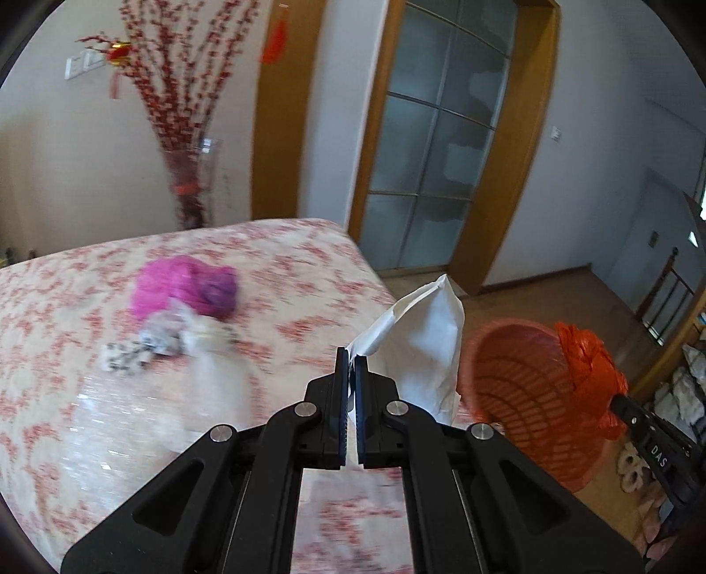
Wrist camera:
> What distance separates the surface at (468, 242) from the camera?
166 cm
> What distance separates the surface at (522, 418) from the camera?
41 cm
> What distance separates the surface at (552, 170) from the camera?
128 cm
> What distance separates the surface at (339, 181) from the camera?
90 cm
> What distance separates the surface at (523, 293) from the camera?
189 cm
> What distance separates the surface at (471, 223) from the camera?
161 cm
